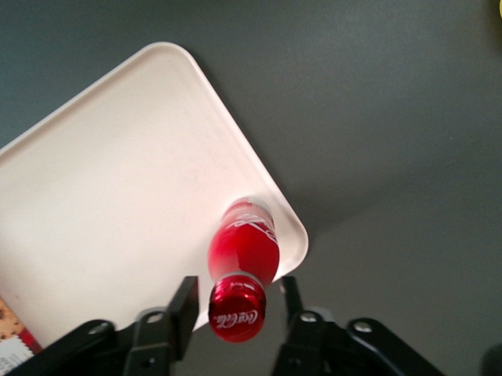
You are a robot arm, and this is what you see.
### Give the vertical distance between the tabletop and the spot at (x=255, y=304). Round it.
~18 centimeters

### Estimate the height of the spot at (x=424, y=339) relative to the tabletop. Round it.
~0 centimeters

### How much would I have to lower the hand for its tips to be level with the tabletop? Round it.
~16 centimeters

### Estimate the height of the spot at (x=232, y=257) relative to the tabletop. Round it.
~14 centimeters

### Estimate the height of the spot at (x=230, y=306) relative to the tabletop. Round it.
~18 centimeters

